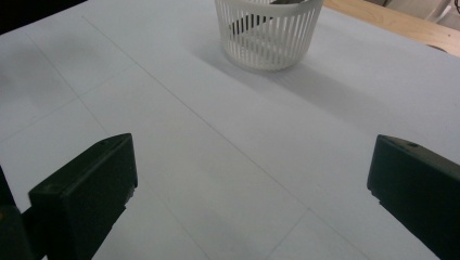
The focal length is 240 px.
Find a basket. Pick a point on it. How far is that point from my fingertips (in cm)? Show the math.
Where the fingertips would meet: at (248, 143), depth ≈ 11.2 cm
Basket: at (267, 34), depth ≈ 26.6 cm
Ahead = object depth - fingertip depth = 26.6 - 11.2 = 15.4 cm
Right of the fingertips ≈ 3.4 cm
Down from the fingertips ≈ -11.5 cm
Total distance = sqrt(ahead^2 + right^2 + down^2) = sqrt(15.4^2 + 3.4^2 + (-11.5)^2) = 19.5 cm
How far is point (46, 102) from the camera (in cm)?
31.6
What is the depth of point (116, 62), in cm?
35.5
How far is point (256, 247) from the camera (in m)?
0.200
